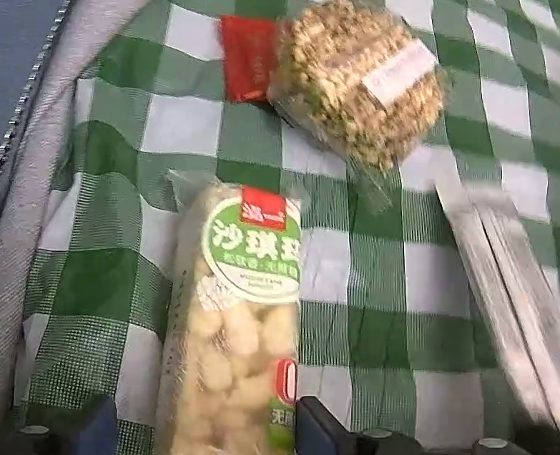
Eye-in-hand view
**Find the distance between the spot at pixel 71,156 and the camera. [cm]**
20.0 cm

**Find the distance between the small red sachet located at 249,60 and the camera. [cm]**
24.8 cm

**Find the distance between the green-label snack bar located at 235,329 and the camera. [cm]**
15.0 cm

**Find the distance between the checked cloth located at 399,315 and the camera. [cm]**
21.6 cm

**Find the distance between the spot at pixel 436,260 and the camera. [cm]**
23.3 cm

